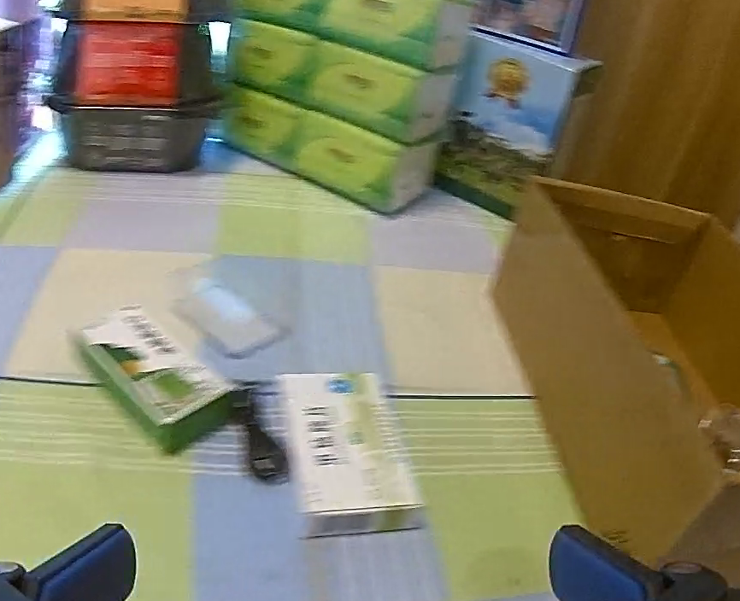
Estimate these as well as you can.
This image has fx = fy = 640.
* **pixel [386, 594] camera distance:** 13.0 inches.
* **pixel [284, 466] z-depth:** 15.3 inches.
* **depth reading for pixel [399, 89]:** 24.1 inches.
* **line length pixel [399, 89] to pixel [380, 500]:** 16.4 inches.
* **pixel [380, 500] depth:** 14.0 inches.
